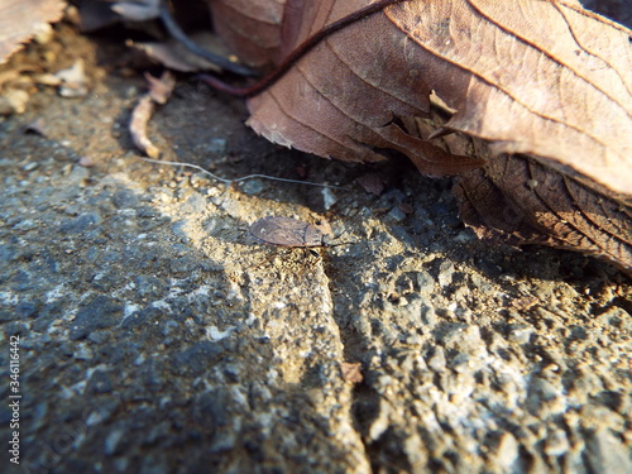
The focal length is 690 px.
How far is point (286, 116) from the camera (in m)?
0.089
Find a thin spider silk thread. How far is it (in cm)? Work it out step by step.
Pixel: (240, 177)
Edge pixels: (139, 157), (346, 187)
Apparent size = √((346 - 139)² + (187 - 157)²) = 209 px
Real size ≈ 2.8 cm
Depth = focal length × real size / apparent size = 690 × 2.8 / 209 = 9.2 cm
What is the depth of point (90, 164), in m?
0.093
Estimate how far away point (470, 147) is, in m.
0.082
